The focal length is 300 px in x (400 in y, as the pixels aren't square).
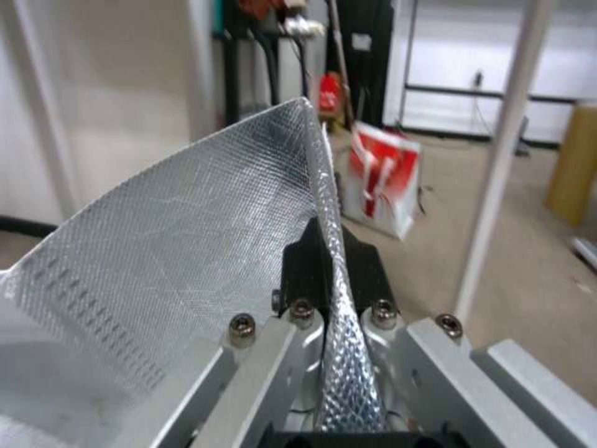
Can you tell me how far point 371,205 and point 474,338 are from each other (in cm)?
56.4

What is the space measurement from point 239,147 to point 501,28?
3014 millimetres

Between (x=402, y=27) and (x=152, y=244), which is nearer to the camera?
(x=152, y=244)

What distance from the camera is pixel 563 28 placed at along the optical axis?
233.5 cm

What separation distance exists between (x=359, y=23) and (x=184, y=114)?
6.757 feet

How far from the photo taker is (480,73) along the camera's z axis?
2.54 metres

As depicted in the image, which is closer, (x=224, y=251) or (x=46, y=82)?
(x=224, y=251)

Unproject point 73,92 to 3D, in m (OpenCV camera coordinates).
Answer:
(-0.702, -0.309, 0.924)

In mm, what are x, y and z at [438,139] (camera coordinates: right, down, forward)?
(1214, -563, 2645)

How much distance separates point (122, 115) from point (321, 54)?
6.311 feet

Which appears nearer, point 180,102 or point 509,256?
point 180,102

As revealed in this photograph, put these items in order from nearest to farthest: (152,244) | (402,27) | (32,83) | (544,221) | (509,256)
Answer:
1. (152,244)
2. (32,83)
3. (509,256)
4. (544,221)
5. (402,27)

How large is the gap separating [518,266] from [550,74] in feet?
6.72

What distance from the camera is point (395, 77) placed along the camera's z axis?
2.63 m

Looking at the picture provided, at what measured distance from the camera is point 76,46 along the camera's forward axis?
874 mm

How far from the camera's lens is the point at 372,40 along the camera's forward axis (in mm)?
2492

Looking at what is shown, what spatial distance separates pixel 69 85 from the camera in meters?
0.92

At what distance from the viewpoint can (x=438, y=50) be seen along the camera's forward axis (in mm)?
2540

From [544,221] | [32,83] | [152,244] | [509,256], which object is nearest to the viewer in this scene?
[152,244]

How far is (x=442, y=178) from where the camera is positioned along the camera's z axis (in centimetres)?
188.4

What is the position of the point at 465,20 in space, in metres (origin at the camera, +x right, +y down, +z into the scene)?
(1.339, -1.246, 2.433)

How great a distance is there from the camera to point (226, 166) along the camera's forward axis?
0.549ft

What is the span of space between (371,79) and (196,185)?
2682mm
